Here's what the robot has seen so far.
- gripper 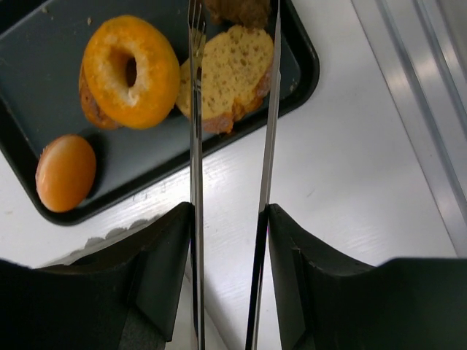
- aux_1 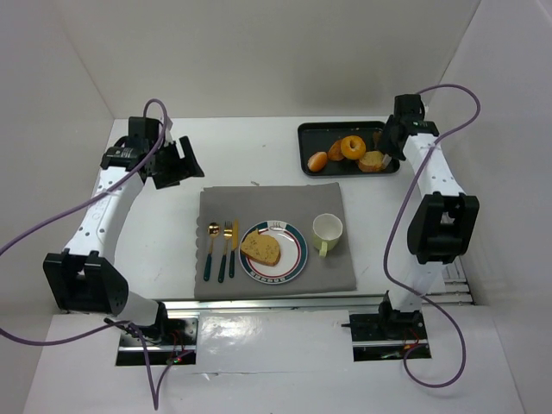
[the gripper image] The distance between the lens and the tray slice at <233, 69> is 10.6 in.
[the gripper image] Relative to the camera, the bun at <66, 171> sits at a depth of 11.4 in.
